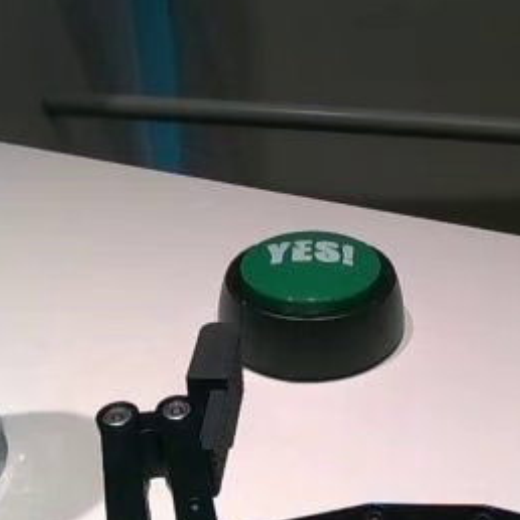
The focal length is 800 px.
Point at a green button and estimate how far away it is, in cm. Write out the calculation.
Location: (303, 273)
Edge pixels: (242, 274), (379, 274)
Size in the image = 379 − 242 = 137 px
True size ≈ 6.1 cm
Depth = focal length × true size ÷ size in the image = 800 × 6.1 ÷ 137 = 35.6 cm
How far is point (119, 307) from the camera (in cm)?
39.7
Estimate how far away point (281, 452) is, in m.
0.305
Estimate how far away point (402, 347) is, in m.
0.364
